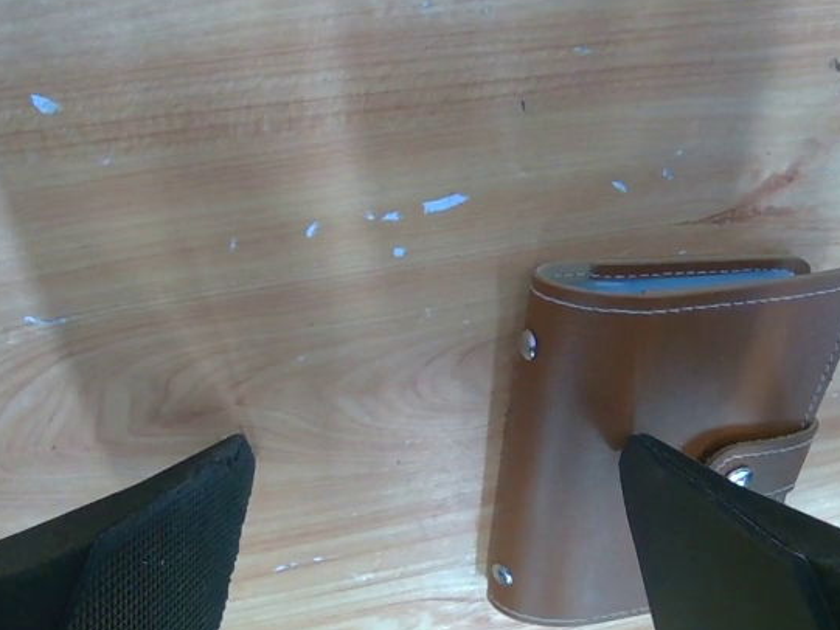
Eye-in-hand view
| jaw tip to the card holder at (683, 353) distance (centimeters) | 5.8 |
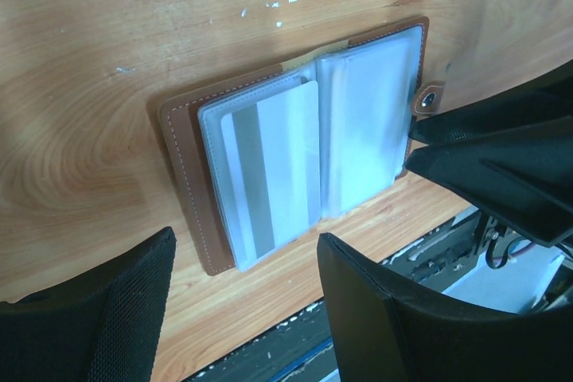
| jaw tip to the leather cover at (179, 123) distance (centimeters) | 5.6 |
